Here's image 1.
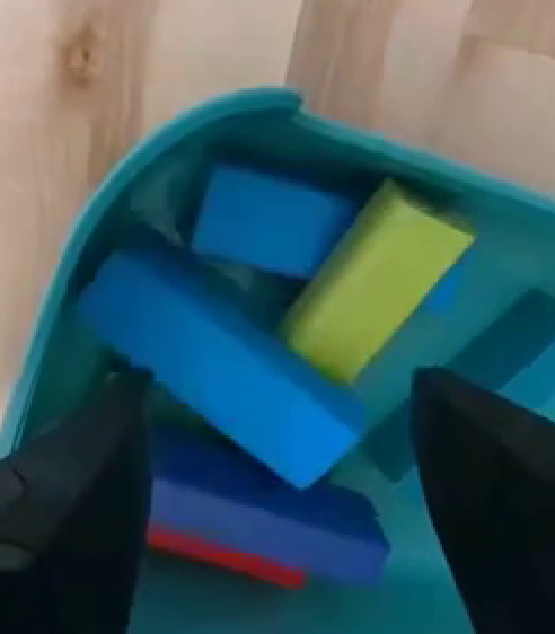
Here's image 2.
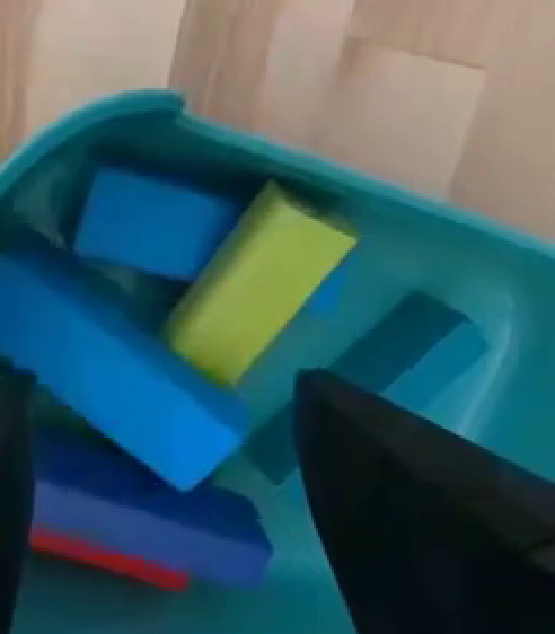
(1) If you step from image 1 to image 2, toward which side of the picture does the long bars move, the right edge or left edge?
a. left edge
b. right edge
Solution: a. left edge
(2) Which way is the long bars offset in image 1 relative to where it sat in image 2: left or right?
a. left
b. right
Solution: b. right
